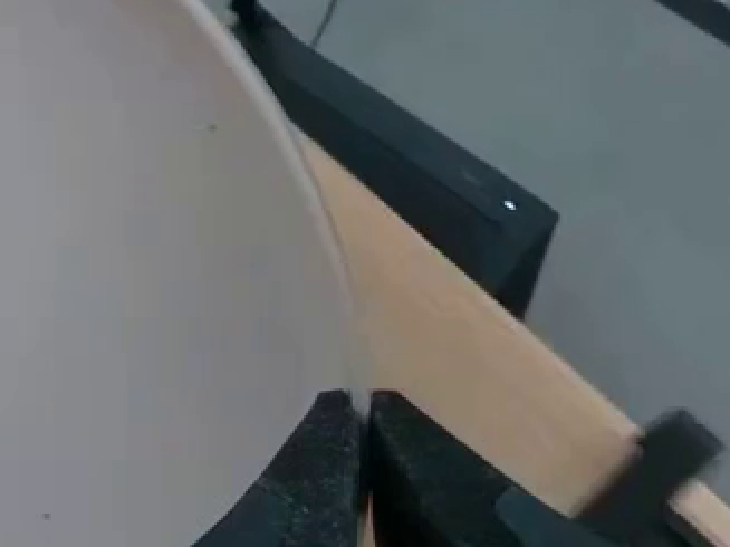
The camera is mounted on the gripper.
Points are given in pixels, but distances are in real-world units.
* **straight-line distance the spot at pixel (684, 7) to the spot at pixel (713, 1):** 5.6 centimeters.
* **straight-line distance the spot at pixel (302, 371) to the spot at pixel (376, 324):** 8.2 centimeters.
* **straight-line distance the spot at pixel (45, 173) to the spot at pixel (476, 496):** 8.7 centimeters.
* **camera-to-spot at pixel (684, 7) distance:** 138.4 centimeters.
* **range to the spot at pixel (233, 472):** 12.0 centimeters.
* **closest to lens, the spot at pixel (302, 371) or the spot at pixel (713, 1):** The spot at pixel (302, 371).
